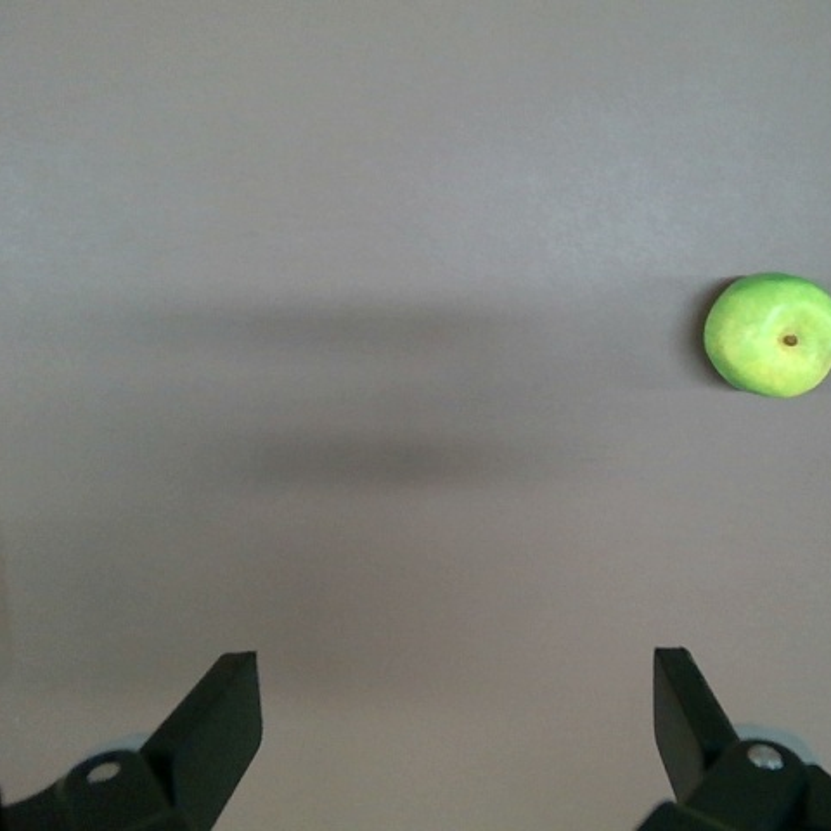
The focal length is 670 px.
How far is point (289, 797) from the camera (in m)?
0.561
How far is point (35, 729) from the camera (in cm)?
54.8
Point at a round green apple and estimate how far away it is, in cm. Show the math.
Location: (776, 324)
Edge pixels: (758, 391), (787, 276)
Size in the image = sqrt((787 - 758)**2 + (391 - 276)**2) = 119 px
Real size ~ 7.3 cm
Depth = focal length * real size / size in the image = 670 * 7.3 / 119 = 41.1 cm
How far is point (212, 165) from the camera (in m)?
0.449
